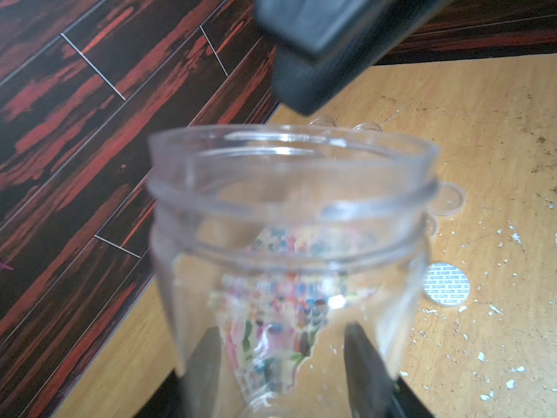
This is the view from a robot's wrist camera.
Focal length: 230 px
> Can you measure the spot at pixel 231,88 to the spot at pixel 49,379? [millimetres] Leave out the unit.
701
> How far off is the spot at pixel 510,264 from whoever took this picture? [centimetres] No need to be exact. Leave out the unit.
30
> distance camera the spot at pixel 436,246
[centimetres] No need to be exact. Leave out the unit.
34
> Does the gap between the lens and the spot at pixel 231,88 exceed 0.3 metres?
Yep
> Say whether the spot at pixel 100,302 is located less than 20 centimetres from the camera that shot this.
Nope
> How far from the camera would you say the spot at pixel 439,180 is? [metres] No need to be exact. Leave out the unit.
0.39
